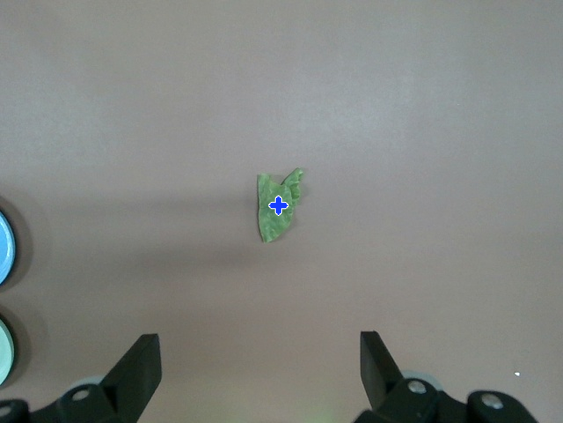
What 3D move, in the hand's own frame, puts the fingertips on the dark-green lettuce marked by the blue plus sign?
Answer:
Right: 0.6 centimetres / up: 2.4 centimetres / forward: 41.5 centimetres
